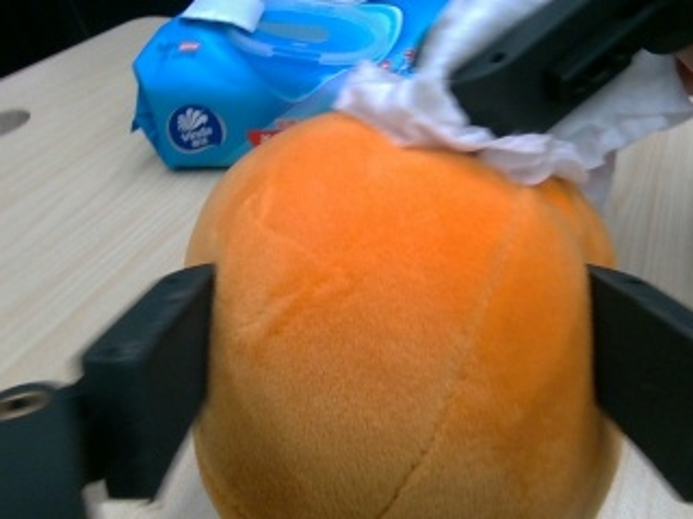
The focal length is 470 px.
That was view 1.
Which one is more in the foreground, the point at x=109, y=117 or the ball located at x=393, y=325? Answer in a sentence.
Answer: Of the two, the point at x=109, y=117 and the ball located at x=393, y=325, the one nearest the camera is the ball located at x=393, y=325.
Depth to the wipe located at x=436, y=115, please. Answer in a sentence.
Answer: From where the picture was taken, the wipe located at x=436, y=115 is about 9.6 cm away.
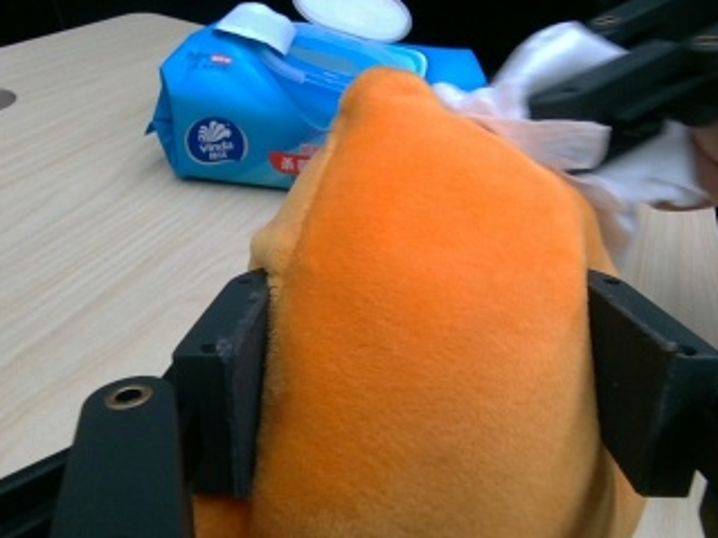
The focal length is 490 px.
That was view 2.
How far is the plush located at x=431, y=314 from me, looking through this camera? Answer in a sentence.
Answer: The picture puts the plush located at x=431, y=314 at a depth of 7.4 cm.
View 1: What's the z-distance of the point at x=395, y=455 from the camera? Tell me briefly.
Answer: The depth at the point at x=395, y=455 is 6.8 cm.
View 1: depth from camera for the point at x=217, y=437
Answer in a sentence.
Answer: Seen from the camera, the point at x=217, y=437 lies at a depth of 7.9 cm.
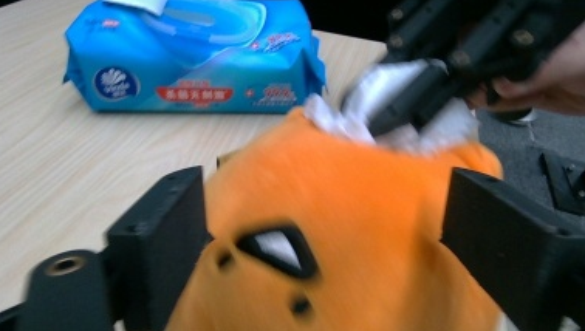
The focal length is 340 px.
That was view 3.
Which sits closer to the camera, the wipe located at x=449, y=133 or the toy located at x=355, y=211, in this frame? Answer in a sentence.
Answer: When the wipe located at x=449, y=133 and the toy located at x=355, y=211 are compared by distance to the camera, the closer is the toy.
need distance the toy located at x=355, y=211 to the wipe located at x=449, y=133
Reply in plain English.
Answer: Straight-line distance, the toy located at x=355, y=211 to the wipe located at x=449, y=133: 6.8 cm.
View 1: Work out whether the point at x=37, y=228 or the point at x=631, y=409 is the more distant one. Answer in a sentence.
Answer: Out of the point at x=37, y=228 and the point at x=631, y=409, the one further from the camera is the point at x=37, y=228.
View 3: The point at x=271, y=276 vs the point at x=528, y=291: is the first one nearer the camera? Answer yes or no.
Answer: no
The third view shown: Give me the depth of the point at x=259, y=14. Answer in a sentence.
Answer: The camera sees the point at x=259, y=14 at a depth of 32.1 cm.
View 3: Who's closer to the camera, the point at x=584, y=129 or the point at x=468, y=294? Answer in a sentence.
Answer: Of the point at x=584, y=129 and the point at x=468, y=294, the lower depth value goes to the point at x=468, y=294.
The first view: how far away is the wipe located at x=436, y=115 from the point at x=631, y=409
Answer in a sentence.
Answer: A string stretched from the point at x=631, y=409 to the wipe located at x=436, y=115 would measure 6.4 cm.
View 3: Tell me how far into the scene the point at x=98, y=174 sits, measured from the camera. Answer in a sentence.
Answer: Relative to the camera, the point at x=98, y=174 sits at a depth of 24.0 cm.
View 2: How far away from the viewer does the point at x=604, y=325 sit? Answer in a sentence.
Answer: By my estimate, the point at x=604, y=325 is 8.1 cm from the camera.
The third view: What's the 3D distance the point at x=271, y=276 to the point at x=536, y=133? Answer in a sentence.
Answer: In the real scene, the point at x=271, y=276 and the point at x=536, y=133 are separated by 170.5 cm, point to point.
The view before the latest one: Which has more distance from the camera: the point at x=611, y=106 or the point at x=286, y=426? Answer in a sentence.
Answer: Of the point at x=286, y=426 and the point at x=611, y=106, the one farther from the camera is the point at x=611, y=106.
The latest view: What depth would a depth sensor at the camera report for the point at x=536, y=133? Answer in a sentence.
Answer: The point at x=536, y=133 has a depth from the camera of 143.0 cm.
